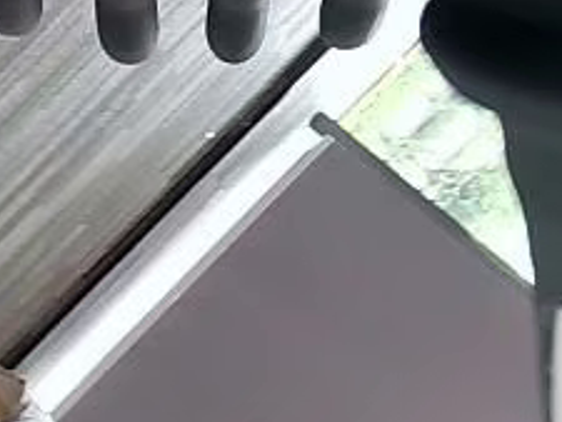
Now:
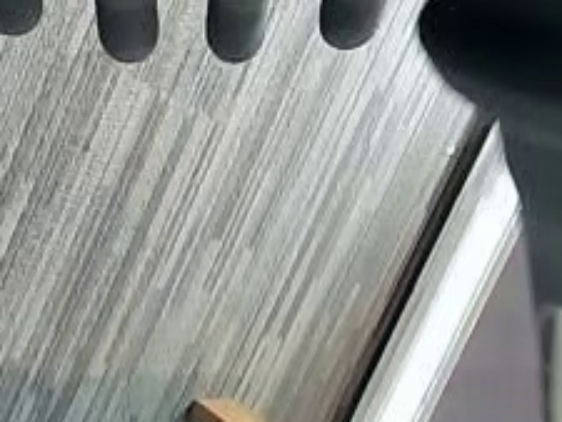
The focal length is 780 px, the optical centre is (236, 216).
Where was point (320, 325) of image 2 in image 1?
[34, 250]
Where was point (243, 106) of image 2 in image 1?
hidden
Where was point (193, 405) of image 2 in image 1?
out of view
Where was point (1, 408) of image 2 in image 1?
out of view
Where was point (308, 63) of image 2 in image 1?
out of view
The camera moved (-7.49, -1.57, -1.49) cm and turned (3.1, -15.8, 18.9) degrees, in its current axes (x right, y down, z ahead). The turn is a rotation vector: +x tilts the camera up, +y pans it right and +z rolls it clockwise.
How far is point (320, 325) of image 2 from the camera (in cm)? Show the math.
In image 1: (34, 250)
Lens distortion: small
Corrected for the turn = (34, 250) rotated by (-3.1, 15.8, -18.9) degrees = (277, 318)
Shift in x = 277 - 320 = -43 px
Pixels from centre = 277 - 236 = 41 px
Depth = (focal length × move right - pixels from centre × move ahead) / shift = (780 × (-7.49) - 41 × (-1.49)) / (-43) = (-5842.2 - (-61.09)) / (-43) = -5781.11 / (-43) = 134.4 cm
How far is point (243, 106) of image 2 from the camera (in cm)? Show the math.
In image 1: hidden, so can't triangulate
Estimated depth ≈ 100.8 cm
